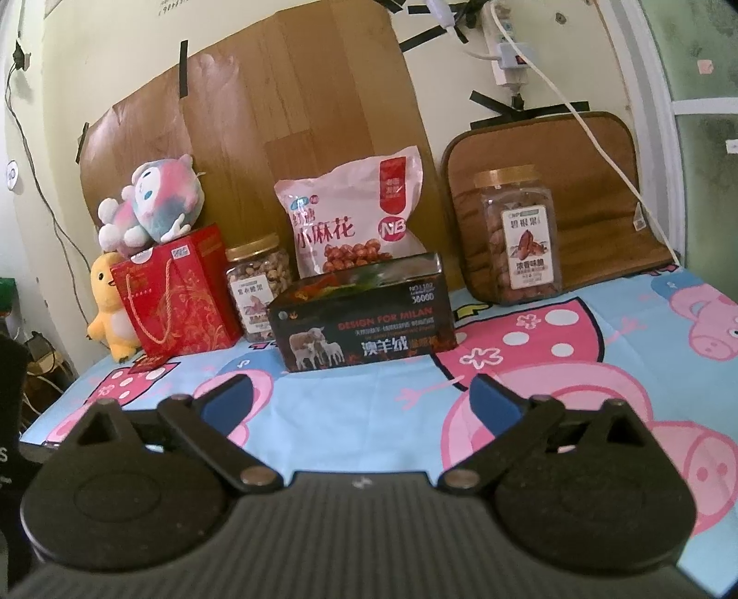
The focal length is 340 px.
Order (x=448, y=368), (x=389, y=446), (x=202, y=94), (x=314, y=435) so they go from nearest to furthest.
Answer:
1. (x=389, y=446)
2. (x=314, y=435)
3. (x=448, y=368)
4. (x=202, y=94)

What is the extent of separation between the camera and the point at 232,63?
0.470 meters

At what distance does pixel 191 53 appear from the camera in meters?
0.469

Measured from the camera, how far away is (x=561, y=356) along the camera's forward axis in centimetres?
27.6

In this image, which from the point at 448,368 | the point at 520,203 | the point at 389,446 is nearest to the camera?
the point at 389,446

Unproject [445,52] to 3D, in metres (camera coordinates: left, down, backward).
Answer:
(-0.135, -0.390, -0.433)

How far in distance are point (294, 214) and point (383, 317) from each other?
0.254m

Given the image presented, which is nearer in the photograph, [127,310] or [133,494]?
[133,494]

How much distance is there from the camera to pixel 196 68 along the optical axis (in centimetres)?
47.9

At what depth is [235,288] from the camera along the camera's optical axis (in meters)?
0.488

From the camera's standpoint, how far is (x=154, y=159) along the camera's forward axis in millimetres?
550

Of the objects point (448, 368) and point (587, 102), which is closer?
point (448, 368)

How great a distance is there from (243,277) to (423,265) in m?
0.266

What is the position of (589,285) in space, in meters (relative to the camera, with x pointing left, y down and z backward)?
(-0.304, -0.015, -0.383)

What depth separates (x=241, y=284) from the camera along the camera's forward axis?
48.5 cm

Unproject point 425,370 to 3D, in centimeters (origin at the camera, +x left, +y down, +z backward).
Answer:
(-6.3, 7.1, -32.6)

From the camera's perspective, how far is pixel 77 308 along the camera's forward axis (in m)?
0.670

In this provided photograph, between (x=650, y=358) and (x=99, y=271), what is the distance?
0.822 m

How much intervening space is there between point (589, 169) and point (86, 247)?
42.81 inches

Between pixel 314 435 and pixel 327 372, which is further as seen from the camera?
pixel 327 372

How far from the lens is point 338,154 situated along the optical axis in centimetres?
51.4

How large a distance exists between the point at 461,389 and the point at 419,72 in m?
0.468

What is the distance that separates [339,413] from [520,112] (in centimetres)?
50.3
